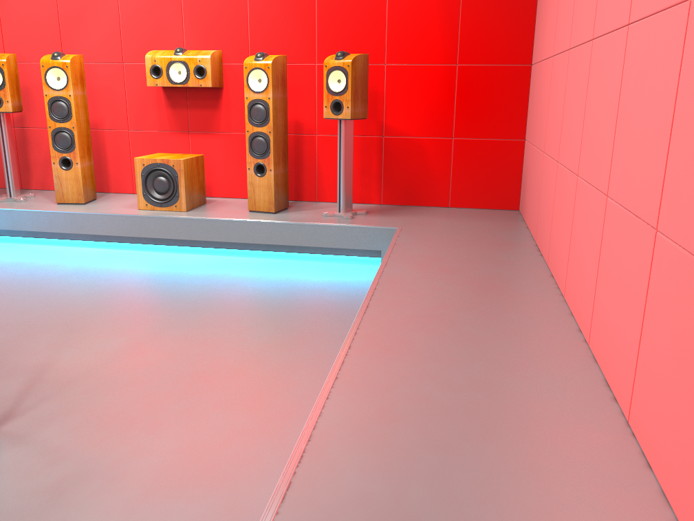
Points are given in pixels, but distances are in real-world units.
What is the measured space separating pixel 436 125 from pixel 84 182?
2.56 meters

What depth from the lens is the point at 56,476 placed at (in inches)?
67.6

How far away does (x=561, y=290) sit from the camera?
8.41ft

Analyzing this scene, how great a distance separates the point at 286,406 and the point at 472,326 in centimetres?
71

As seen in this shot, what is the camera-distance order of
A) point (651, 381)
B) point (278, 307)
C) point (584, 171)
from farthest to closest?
1. point (278, 307)
2. point (584, 171)
3. point (651, 381)

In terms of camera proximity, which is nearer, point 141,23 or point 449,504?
point 449,504

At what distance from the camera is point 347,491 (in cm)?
127

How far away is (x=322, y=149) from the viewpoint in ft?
14.9

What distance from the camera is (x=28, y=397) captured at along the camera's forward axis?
84.9 inches

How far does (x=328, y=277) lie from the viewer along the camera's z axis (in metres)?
3.60

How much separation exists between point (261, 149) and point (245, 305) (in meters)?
1.36

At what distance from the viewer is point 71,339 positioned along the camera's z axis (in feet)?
8.73

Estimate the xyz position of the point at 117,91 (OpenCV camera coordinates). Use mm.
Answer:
(-1769, -1303, 4700)

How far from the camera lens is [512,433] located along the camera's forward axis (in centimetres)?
150

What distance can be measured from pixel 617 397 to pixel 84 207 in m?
3.79

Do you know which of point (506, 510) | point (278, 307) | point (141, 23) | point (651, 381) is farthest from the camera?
point (141, 23)

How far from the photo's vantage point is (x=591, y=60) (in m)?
2.23

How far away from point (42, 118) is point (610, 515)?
4.98m

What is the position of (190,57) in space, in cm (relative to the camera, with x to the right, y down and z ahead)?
(-110, -143, 430)

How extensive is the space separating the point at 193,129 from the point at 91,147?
0.75m

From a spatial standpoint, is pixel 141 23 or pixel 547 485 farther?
pixel 141 23

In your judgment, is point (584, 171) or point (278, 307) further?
point (278, 307)

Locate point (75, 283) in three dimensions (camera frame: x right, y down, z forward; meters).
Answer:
(-1.53, 0.13, 3.44)
